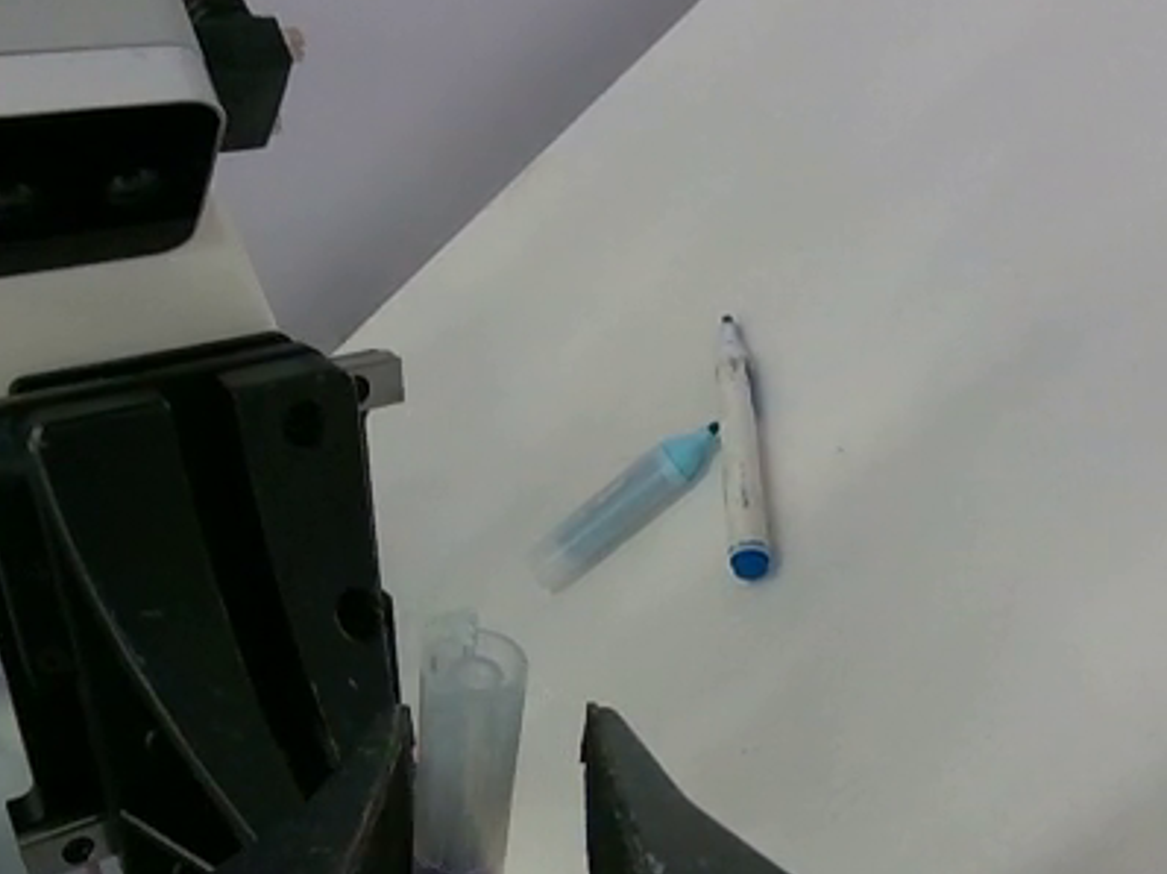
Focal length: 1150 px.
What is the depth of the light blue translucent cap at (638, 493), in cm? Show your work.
Real size ~ 10.1 cm
Endpoints: (536, 577), (716, 431)
Size in pixels = sqrt((716 - 536)**2 + (577 - 431)**2) = 232 px
Distance from the camera = focal length * real size / size in pixels = 1150 * 10.1 / 232 = 50.1 cm
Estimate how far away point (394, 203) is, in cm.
75.1
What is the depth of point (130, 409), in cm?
17.6
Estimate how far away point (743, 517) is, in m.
0.448
